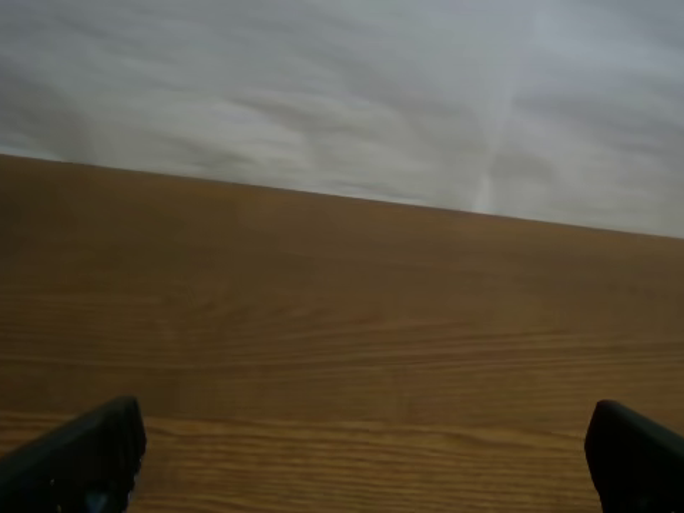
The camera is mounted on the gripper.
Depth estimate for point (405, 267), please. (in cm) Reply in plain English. Relative to the camera, point (405, 267) sits at a depth of 50.4 cm.
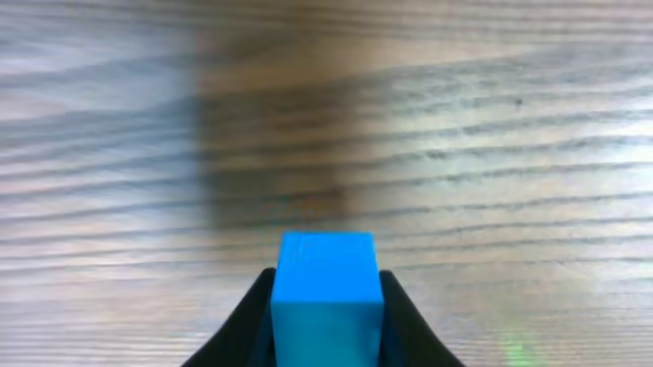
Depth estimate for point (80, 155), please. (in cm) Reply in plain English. Relative to the camera, point (80, 155) sits at a depth of 10.3 cm.
